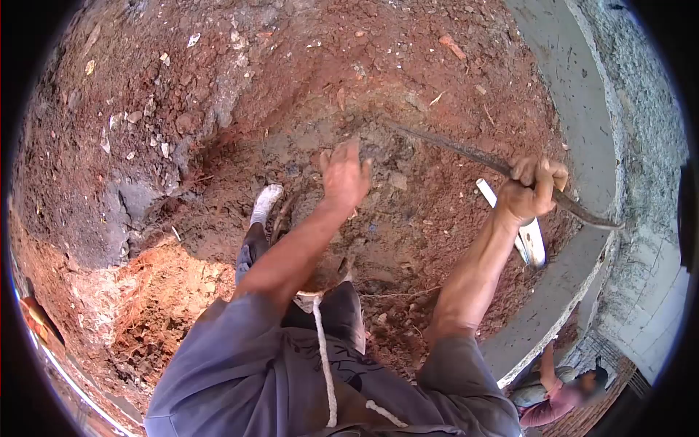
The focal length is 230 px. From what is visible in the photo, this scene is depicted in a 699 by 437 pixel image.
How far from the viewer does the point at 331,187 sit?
393 mm

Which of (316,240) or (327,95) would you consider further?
(327,95)

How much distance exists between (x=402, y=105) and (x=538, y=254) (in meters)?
0.787

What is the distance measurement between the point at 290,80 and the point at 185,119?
0.873 feet

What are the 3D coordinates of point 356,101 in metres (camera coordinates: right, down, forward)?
(0.013, -0.393, 0.689)

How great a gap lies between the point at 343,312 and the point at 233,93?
2.189ft

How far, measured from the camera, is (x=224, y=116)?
35.4 cm

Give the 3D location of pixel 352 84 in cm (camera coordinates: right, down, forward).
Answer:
(0.0, -42.6, 62.8)

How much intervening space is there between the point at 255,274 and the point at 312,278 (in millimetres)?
794

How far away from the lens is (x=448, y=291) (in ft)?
1.012

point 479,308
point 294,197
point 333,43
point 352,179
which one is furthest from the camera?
point 294,197

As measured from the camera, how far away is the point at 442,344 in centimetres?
26.5

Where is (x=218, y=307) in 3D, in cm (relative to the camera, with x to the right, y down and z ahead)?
(-16.4, 11.0, 22.4)

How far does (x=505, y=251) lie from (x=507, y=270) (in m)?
0.536

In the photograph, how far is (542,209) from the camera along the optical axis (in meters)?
0.195

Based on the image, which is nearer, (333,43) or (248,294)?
(248,294)

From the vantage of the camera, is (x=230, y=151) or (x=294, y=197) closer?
(x=230, y=151)

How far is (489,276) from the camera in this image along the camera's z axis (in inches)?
10.73

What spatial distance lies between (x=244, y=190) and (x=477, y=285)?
0.917 meters

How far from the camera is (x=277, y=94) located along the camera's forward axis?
1.458 ft

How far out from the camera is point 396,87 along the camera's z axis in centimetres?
64.1

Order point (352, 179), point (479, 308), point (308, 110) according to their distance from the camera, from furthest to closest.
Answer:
point (308, 110)
point (352, 179)
point (479, 308)

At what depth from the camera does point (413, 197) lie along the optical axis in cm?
84.6
